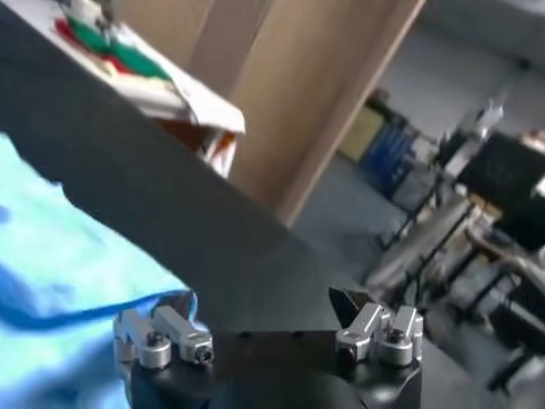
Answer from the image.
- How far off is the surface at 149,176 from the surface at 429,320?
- about 2.73 m
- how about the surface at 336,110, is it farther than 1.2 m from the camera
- yes
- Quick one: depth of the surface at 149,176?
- about 0.46 m
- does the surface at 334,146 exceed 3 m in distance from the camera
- no
